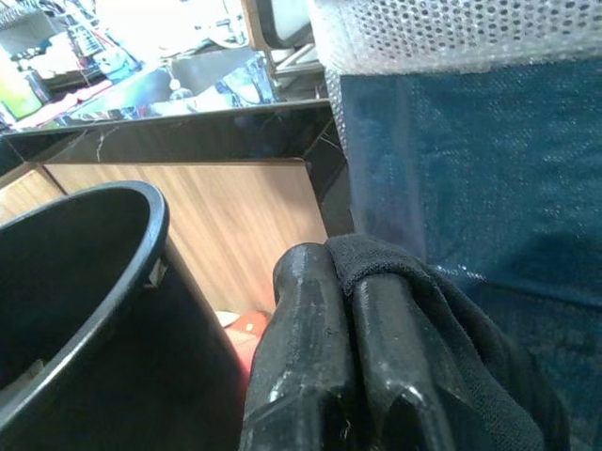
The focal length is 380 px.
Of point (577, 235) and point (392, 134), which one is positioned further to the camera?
point (392, 134)

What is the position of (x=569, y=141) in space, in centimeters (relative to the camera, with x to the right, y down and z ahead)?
(19.6, -6.2, 28.0)

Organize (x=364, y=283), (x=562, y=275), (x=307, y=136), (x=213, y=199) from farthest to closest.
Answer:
(x=213, y=199) → (x=307, y=136) → (x=562, y=275) → (x=364, y=283)

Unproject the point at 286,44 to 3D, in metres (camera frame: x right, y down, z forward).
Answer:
(-0.025, -0.240, 0.505)

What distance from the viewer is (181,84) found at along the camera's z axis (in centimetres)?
111.7

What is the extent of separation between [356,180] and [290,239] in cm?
35.8

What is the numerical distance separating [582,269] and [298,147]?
0.42 m

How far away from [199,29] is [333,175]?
2.417ft

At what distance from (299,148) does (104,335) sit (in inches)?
19.24

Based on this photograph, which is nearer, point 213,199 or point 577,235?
point 577,235

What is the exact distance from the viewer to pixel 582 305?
1.108 feet

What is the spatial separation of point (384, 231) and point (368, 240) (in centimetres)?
37.0

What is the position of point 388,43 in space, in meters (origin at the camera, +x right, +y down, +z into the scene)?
(0.068, -0.147, 0.307)

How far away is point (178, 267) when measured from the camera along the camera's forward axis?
249 millimetres

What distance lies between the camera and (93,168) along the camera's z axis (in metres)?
1.00

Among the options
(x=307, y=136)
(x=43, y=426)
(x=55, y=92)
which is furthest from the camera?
(x=55, y=92)

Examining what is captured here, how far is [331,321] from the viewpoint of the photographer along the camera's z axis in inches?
2.53

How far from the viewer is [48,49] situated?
125.7 centimetres

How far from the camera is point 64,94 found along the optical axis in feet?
3.92

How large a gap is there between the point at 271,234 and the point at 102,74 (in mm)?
845

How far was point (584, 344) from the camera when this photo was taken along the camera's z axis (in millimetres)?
355

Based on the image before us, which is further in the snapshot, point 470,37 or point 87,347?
point 470,37

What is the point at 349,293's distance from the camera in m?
0.07
